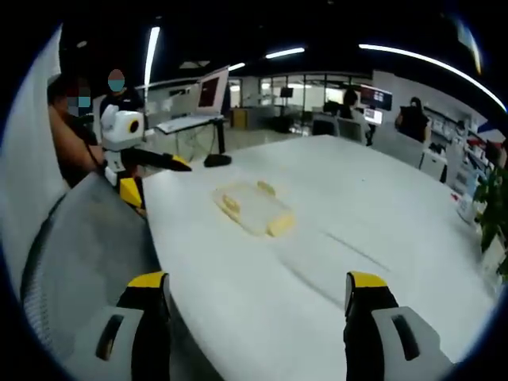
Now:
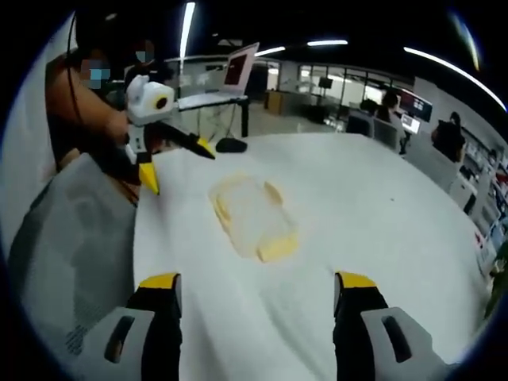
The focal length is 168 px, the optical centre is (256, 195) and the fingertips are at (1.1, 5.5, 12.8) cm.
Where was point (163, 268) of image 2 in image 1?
[186, 256]
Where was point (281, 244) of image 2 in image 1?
[283, 223]
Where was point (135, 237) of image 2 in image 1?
[153, 237]
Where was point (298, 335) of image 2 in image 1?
[316, 281]
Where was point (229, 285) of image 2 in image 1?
[251, 257]
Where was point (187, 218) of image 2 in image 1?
[198, 217]
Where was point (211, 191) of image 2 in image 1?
[212, 195]
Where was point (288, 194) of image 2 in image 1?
[279, 188]
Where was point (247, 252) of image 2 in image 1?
[258, 232]
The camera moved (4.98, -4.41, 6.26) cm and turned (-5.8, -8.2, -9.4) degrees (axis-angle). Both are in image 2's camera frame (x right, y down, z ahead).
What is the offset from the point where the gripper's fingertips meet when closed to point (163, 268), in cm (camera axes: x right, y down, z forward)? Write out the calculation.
In image 1: (186, 256)
Lens distortion: too large to triangulate
Depth ≈ 19.7 cm
Right of the camera ≈ -13.3 cm
Down from the camera ≈ 10.5 cm
Offset = (right, down, depth) - fingertips = (-13.3, 10.5, 19.7) - (1.1, 5.5, 12.8) = (-14.4, 5.0, 6.9) cm
Would the fingertips close on that exact spot? no
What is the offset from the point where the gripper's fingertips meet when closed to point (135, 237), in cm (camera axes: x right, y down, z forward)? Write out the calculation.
In image 1: (153, 237)
Lens distortion: too large to triangulate
Depth ≈ 23.0 cm
Right of the camera ≈ -21.0 cm
Down from the camera ≈ 7.4 cm
Offset = (right, down, depth) - fingertips = (-21.0, 7.4, 23.0) - (1.1, 5.5, 12.8) = (-22.1, 1.9, 10.2) cm
Would the fingertips close on that exact spot? no
